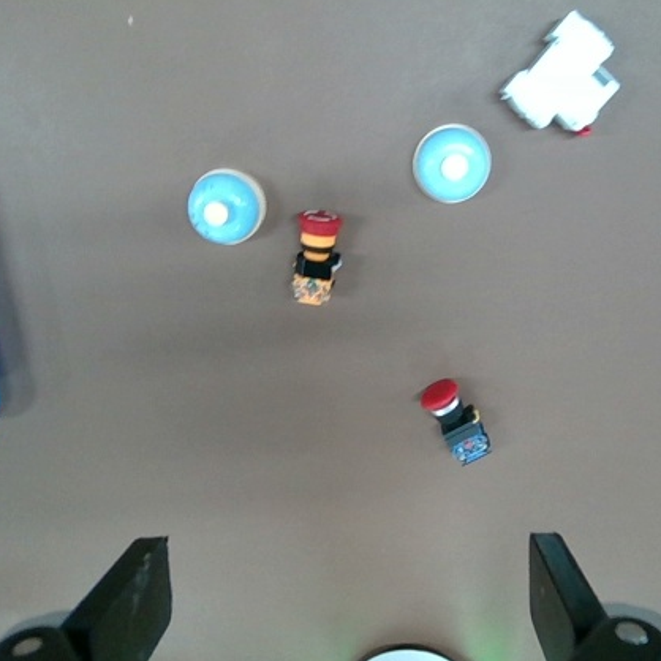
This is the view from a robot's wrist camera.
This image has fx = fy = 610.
**remaining TCP advance to the blue dome at x=451, y=155? Answer in a sentence.**
I'd say 335 millimeters.

**The blue dome at x=451, y=155 is on the left or the right of the end effector? Tell me briefly.**
Should be right.

**In the end effector frame, what up/down move lines me up with the blue dome at x=451, y=155? Tell me briefly.**
Roughly 154 millimeters up.

